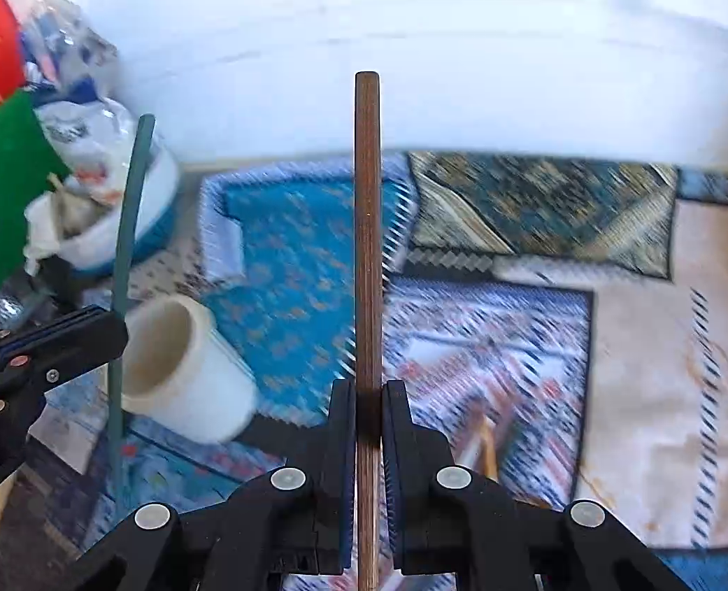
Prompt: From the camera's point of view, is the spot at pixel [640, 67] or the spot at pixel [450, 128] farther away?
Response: the spot at pixel [450, 128]

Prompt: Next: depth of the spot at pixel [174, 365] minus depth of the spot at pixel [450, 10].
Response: 4.6cm

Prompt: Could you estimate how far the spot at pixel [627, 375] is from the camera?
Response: 26.8cm

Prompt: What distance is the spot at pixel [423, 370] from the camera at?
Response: 31.5cm

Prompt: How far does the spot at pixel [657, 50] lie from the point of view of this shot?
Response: 21.4cm

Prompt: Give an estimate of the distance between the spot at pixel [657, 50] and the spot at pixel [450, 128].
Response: 18.9cm

